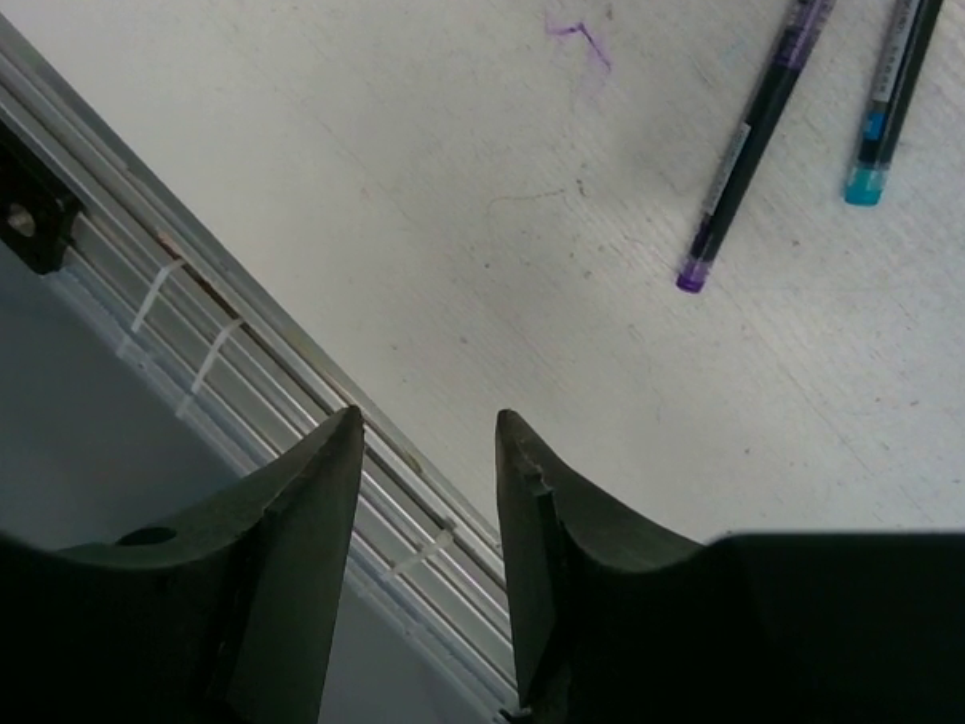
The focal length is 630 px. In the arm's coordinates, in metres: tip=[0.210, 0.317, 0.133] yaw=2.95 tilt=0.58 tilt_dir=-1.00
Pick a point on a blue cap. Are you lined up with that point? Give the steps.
Blue cap: at (866, 182)
Going straight down, the gripper lands at: (565, 269)
Gap right in the image ≈ 0.091 m
Gap up in the image ≈ 0.045 m
Image right, in the arm's axes = (cos(yaw), sin(yaw)) = (cos(2.95), sin(2.95)) = (-0.982, 0.190)
Image up, in the arm's axes = (-sin(yaw), cos(yaw)) = (-0.190, -0.982)
Move = gap right × image right + gap up × image up = 0.091 × (-0.982, 0.190) + 0.045 × (-0.190, -0.982) = (-0.098, -0.027) m
New position = tip + move = (0.210, 0.317) + (-0.098, -0.027) = (0.112, 0.290) m
Length of the move = √((-0.098)² + (-0.027)²) = 0.102 m
Lined up (within 0.02 m)? 0.102 ≥ 0.02, so no
